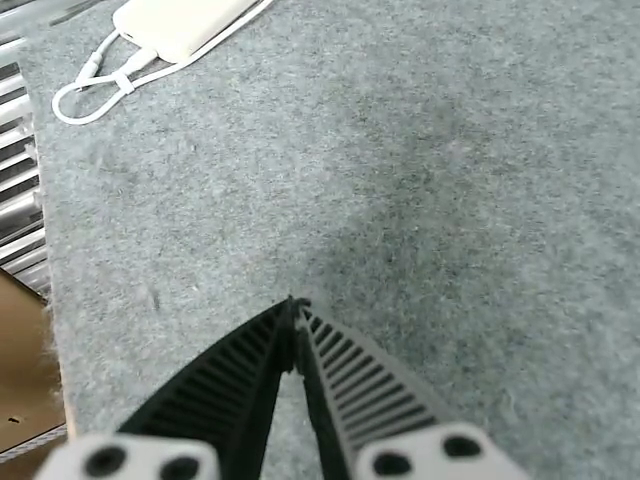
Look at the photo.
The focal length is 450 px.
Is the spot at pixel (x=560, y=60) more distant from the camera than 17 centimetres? Yes
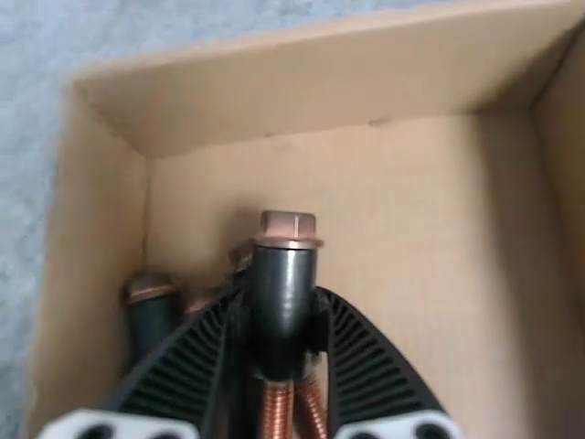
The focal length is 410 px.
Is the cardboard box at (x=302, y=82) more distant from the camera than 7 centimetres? Yes
